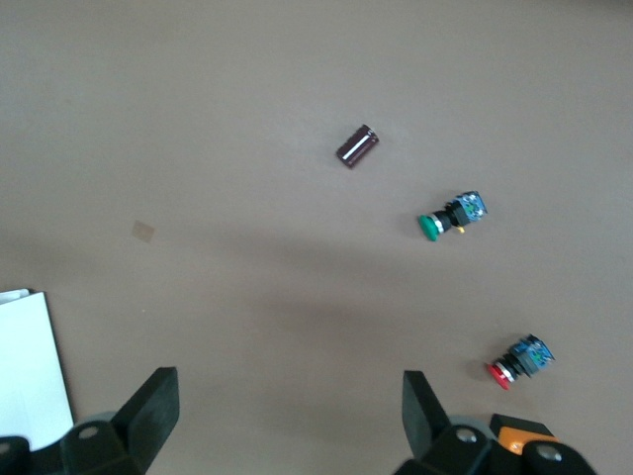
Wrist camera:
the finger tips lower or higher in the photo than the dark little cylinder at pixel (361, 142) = lower
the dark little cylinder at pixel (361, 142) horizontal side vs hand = right
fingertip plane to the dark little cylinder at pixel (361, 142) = 33.5 cm
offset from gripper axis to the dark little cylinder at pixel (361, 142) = right: 6.7 cm and up: 14.2 cm
